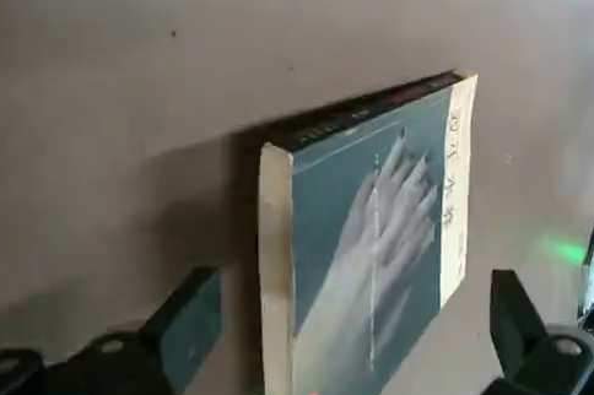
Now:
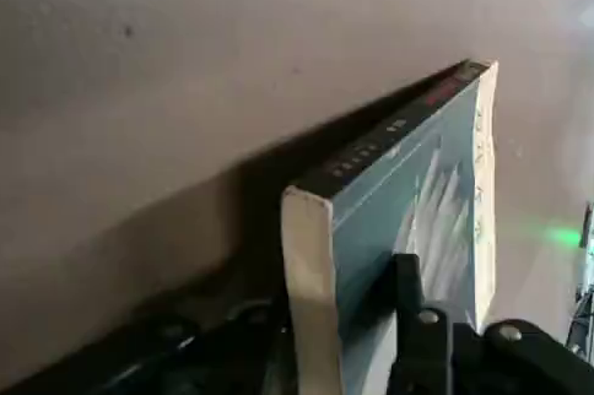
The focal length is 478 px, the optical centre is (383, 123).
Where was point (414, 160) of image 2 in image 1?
[373, 141]
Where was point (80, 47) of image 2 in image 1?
[137, 42]
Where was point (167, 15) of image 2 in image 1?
[195, 24]
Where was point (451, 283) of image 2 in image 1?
[413, 252]
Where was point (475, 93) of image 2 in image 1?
[448, 98]
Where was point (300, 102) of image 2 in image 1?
[291, 93]
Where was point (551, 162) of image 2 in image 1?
[549, 175]
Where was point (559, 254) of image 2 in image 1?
[555, 265]
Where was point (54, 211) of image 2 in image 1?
[111, 148]
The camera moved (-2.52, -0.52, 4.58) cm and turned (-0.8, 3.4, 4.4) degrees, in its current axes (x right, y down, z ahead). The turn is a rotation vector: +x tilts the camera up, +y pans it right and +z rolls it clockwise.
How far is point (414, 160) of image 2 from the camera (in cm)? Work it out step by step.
In image 1: (373, 141)
Lens distortion: small
With the camera's turn undone = (373, 141) rotated by (0.8, -3.4, -4.4) degrees = (346, 136)
Shift in x = 346 - 414 = -68 px
Pixels from centre = 346 - 383 = -37 px
Depth = (focal length · move right - pixels from centre · move ahead) / shift = (478 · (-2.52) - (-37) · 4.58) / (-68) = (-1204.56 - (-169.46)) / (-68) = -1035.1 / (-68) = 15.2 cm
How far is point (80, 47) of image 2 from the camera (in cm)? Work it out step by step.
In image 1: (137, 42)
Lens distortion: small
With the camera's turn undone = (137, 42) rotated by (0.8, -3.4, -4.4) degrees = (93, 53)
Shift in x = 93 - 80 = 13 px
Pixels from centre = 93 - 383 = -290 px
Depth = (focal length · move right - pixels from centre · move ahead) / shift = (478 · (-2.52) - (-290) · 4.58) / 13 = (-1204.56 - (-1328.2)) / 13 = 123.64 / 13 = 9.5 cm
